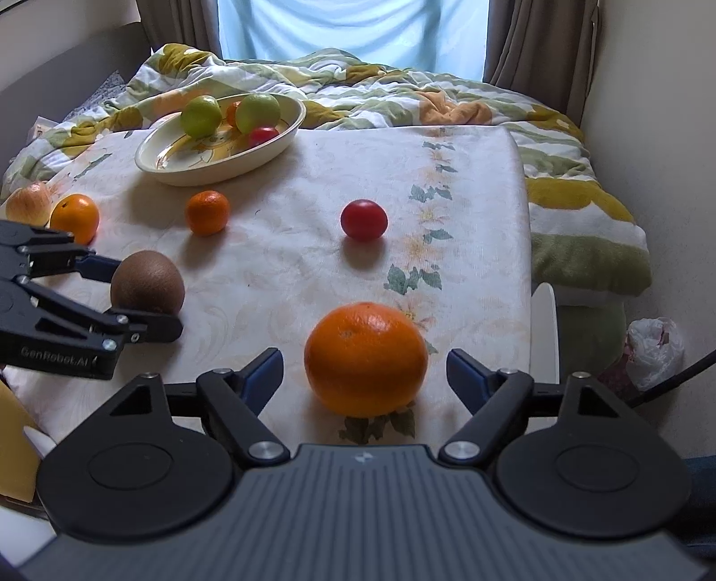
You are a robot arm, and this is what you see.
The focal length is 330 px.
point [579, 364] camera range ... 45.5cm
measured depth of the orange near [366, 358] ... 13.3cm
